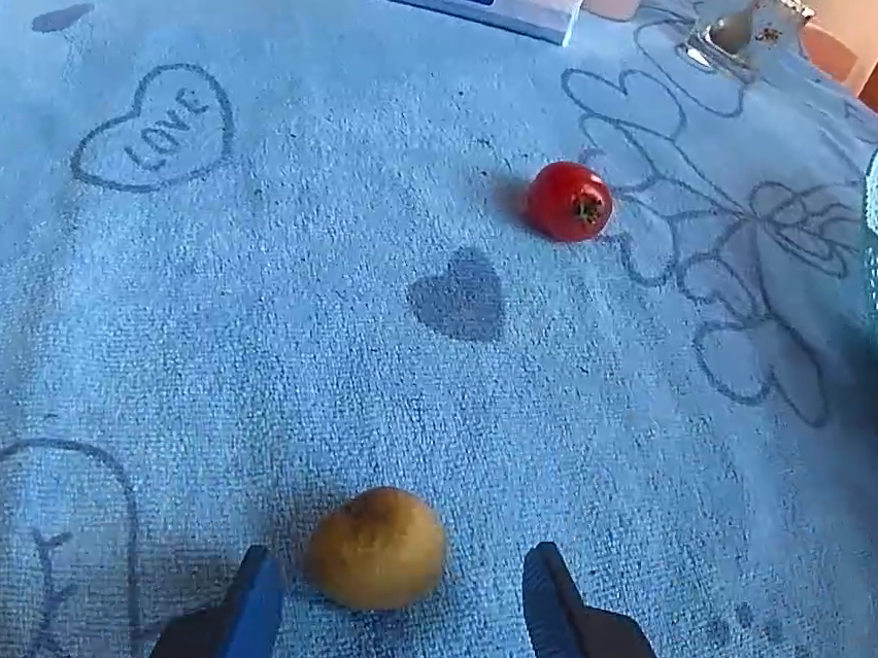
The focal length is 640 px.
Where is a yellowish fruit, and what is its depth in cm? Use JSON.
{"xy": [376, 552], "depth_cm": 12.1}
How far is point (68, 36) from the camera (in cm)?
23.0
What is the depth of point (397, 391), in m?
0.163
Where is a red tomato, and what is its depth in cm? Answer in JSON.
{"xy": [571, 203], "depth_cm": 19.4}
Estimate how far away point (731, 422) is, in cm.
17.9
